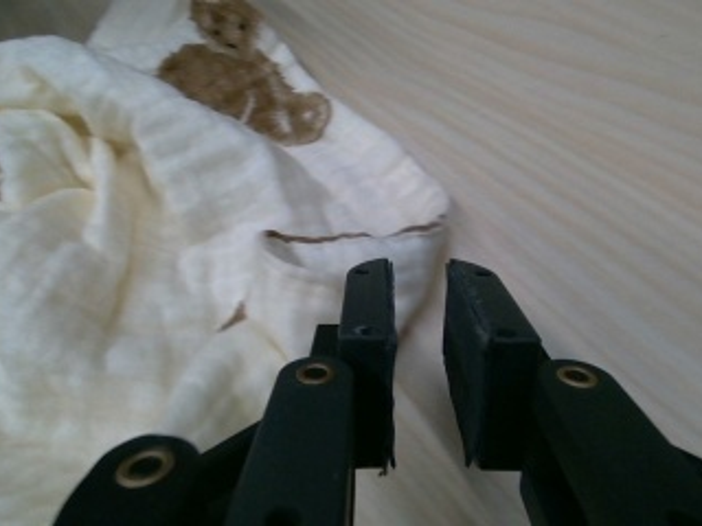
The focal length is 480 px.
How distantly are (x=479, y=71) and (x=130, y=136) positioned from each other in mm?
128

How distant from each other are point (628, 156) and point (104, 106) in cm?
16.5

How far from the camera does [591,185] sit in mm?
147

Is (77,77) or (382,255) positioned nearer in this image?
(382,255)

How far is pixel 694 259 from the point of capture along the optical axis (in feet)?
0.421

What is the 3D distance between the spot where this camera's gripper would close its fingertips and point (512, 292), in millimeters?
39

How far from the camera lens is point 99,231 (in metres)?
0.125

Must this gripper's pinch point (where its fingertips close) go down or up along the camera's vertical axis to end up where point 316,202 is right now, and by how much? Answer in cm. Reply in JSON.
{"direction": "up", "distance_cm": 2.5}

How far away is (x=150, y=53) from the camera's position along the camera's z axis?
21.7cm

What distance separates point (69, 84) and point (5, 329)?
87 millimetres

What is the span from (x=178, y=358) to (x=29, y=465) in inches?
1.40

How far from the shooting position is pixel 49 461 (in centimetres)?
10.1

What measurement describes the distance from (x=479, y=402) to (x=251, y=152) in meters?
0.098

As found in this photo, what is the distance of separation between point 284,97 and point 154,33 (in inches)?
3.38

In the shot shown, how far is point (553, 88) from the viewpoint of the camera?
0.171 metres

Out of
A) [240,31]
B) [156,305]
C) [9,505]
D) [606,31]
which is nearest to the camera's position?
[9,505]

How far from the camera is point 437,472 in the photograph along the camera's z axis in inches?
4.43

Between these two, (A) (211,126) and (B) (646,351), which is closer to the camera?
(B) (646,351)

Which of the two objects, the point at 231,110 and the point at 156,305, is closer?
the point at 156,305

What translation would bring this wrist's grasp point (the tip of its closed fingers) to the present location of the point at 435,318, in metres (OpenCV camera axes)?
(0.008, 0.008, 0.007)

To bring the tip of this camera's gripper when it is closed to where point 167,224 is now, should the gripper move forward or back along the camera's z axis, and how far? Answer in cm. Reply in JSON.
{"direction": "forward", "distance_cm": 2.9}

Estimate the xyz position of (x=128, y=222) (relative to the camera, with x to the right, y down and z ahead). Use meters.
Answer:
(-0.063, -0.012, 0.137)

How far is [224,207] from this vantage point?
0.445ft

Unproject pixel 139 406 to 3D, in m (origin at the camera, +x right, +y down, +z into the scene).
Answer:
(-0.044, 0.030, 0.102)

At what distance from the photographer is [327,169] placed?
168 millimetres

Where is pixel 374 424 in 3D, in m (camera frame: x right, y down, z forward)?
(0.004, 0.025, 0.073)

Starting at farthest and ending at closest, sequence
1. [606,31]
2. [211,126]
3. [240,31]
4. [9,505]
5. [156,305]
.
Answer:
1. [240,31]
2. [606,31]
3. [211,126]
4. [156,305]
5. [9,505]
